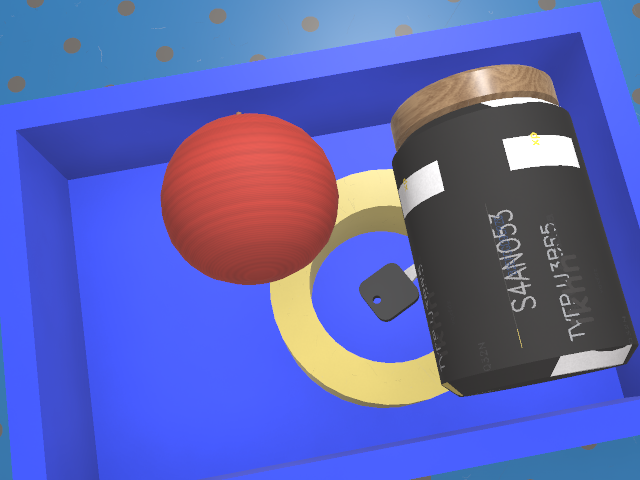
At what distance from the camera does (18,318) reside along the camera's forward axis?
32.8cm

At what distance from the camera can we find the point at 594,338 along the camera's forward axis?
268 mm

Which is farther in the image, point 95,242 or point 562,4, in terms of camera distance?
point 562,4

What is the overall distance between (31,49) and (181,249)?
0.692 ft

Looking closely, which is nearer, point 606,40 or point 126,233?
point 606,40

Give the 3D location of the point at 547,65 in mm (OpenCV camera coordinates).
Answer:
(119, -91, 390)

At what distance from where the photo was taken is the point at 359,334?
39.7 cm

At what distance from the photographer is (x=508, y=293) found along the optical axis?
10.78 inches

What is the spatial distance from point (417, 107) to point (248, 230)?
0.284 ft

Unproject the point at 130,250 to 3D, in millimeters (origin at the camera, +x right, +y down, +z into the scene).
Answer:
(-104, 6, 410)

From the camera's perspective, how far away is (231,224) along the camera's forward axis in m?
0.292

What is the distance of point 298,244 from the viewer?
0.998 feet

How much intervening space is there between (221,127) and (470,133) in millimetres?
100

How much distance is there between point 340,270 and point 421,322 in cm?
5.1

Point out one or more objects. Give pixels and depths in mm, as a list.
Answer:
- jar (506, 233): 278 mm

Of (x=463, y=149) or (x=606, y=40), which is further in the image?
(x=606, y=40)

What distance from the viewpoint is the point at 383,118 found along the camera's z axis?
1.372 ft

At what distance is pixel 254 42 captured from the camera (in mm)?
444
